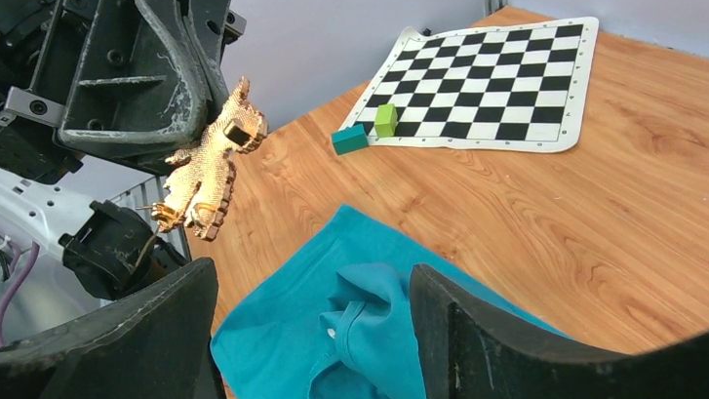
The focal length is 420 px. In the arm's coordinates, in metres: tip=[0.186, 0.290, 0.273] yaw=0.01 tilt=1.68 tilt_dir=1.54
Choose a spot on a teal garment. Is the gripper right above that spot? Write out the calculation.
Teal garment: at (316, 347)
Spot straight below the gripper: (311, 268)
Offset right in the image: about -0.071 m
Offset up in the image: about 0.091 m (as if seen from straight overhead; perspective puts the point's pixel below the landing spot)
Image right, in the arm's axes = (cos(yaw), sin(yaw)) = (cos(0.01), sin(0.01)) = (1.000, 0.010)
Image up, in the arm's axes = (-sin(yaw), cos(yaw)) = (-0.010, 1.000)
Move = offset right * image right + offset up * image up = -0.071 * (1.000, 0.010) + 0.091 * (-0.010, 1.000) = (-0.072, 0.090) m
Target = tip + move = (0.186, 0.290) + (-0.072, 0.090) = (0.114, 0.380) m
Length of the move = sqrt((-0.072)^2 + 0.090^2) = 0.115 m
Lined up (within 0.02 m)? 0.115 >= 0.02, so no
